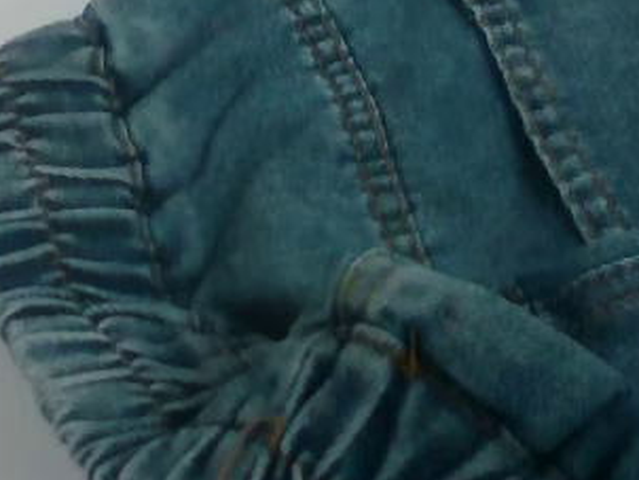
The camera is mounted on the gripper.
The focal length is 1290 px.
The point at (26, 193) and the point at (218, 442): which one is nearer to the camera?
The point at (218, 442)

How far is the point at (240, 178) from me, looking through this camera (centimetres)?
28 centimetres

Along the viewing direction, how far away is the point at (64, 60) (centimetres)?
29 centimetres

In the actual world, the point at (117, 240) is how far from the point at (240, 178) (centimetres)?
3 centimetres

